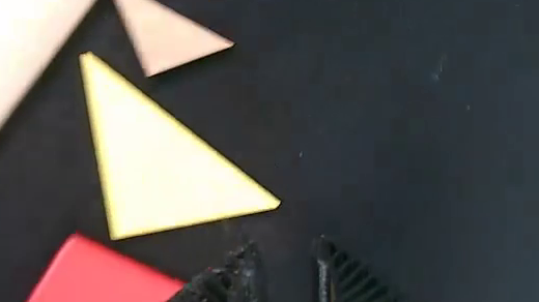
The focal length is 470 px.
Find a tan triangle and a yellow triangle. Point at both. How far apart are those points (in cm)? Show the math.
Tan triangle: at (168, 40), depth ≈ 18.5 cm
Yellow triangle: at (166, 180), depth ≈ 19.5 cm
Gap in the image plane ≈ 5.5 cm
Depth gap = 19.5 - 18.5 = 1.0 cm
Straight-line distance = √(gap in the image plane² + depth gap²) = √(5.5² + 1.0²) = 5.6 cm
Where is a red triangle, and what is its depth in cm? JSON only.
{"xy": [94, 294], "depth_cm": 19.0}
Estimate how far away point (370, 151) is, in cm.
23.5
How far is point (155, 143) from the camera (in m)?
0.190
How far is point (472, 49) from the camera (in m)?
0.249
